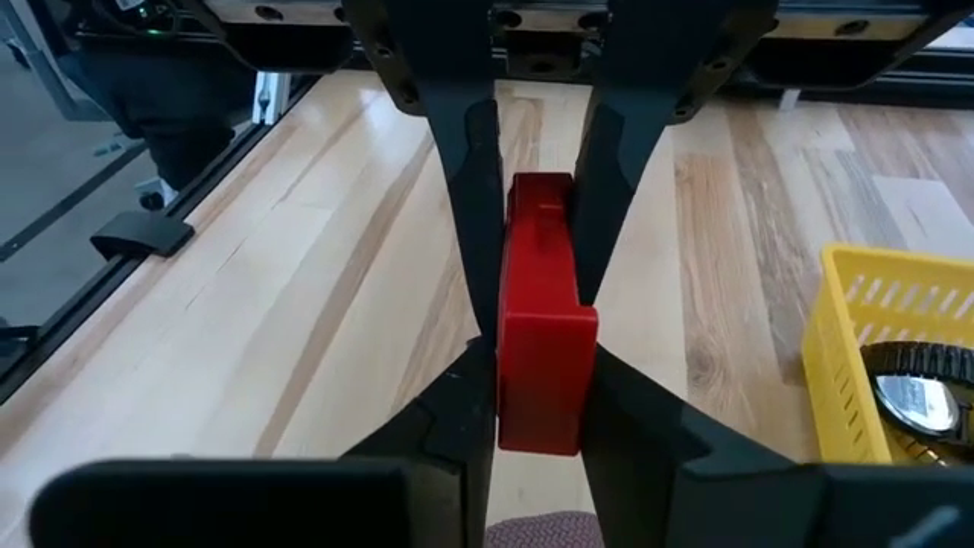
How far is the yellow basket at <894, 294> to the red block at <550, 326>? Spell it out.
Twenty-one centimetres.
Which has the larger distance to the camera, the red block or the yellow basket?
The yellow basket.
